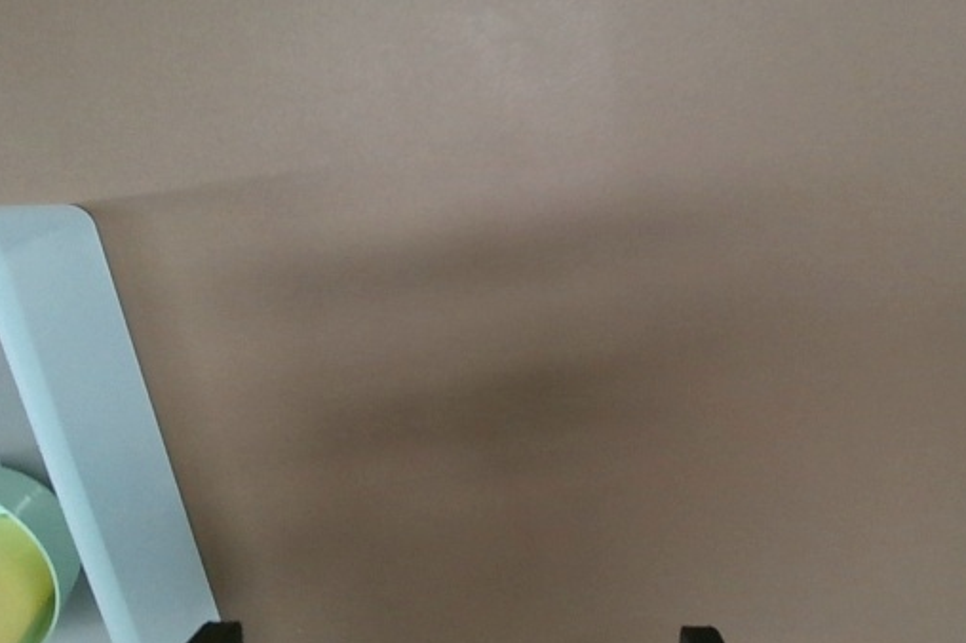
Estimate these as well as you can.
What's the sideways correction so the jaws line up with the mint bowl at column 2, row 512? 264 mm to the left.
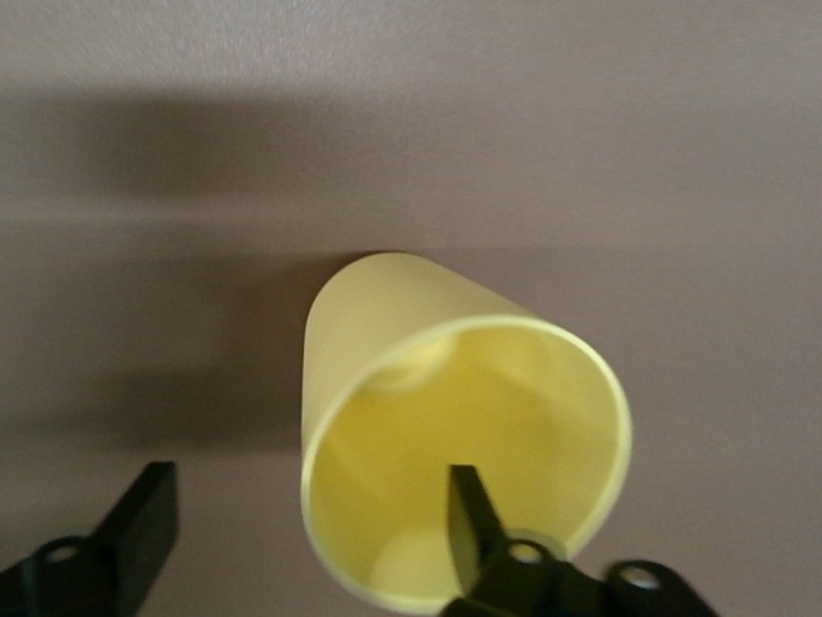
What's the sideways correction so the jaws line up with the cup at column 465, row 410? 48 mm to the right.
